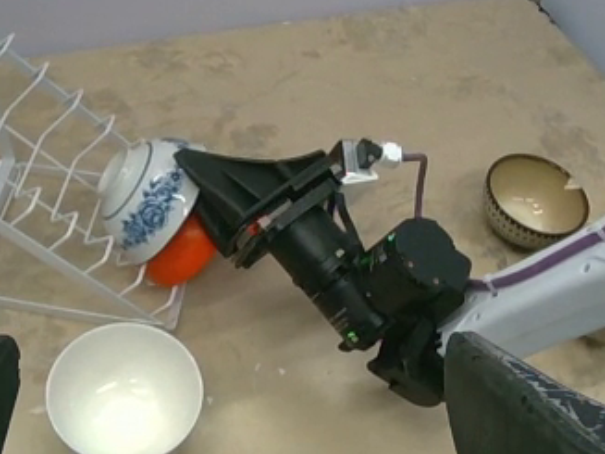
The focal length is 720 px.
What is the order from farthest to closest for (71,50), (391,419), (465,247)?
(71,50)
(465,247)
(391,419)

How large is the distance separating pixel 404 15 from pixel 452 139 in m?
0.25

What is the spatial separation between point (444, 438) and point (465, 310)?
0.17 m

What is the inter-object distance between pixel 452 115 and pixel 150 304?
46.7 cm

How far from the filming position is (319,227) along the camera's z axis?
21.98 inches

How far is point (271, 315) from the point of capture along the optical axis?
0.69m

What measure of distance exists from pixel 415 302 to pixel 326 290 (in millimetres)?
73

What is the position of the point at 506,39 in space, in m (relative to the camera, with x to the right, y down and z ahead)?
(0.292, -0.269, 1.045)

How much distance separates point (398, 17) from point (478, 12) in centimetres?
13.5

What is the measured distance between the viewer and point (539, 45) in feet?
3.45

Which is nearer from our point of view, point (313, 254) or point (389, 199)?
point (313, 254)

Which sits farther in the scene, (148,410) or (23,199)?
(23,199)

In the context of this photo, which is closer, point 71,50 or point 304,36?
point 71,50

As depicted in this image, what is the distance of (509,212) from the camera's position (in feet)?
2.65

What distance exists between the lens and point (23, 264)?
664 millimetres

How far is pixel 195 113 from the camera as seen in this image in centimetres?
83.1

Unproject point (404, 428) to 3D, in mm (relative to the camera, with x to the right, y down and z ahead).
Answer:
(89, 178, 640)

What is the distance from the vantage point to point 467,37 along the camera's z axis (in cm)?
103.1

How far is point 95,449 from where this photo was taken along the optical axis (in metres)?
0.55

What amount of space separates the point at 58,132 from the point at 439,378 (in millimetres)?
484

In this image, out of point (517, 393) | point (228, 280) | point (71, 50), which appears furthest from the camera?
point (71, 50)

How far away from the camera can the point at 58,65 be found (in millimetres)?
841

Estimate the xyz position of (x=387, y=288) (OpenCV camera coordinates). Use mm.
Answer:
(61, 44, 524)
